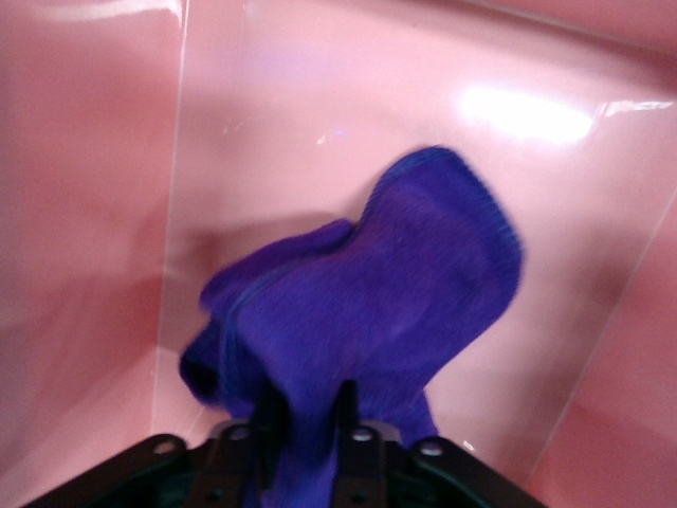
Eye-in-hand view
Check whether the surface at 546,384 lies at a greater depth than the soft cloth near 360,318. yes
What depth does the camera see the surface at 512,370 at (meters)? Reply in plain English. Along the camera's viewing axis, the surface at 512,370 is 0.213 meters out.
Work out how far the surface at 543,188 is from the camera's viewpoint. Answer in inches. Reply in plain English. Looking through the camera, the surface at 543,188 is about 7.1 inches away.
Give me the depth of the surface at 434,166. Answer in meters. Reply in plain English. From the viewpoint of this photo, the surface at 434,166 is 0.169 meters away.
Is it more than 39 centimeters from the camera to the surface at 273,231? no
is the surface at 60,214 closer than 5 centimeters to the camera no
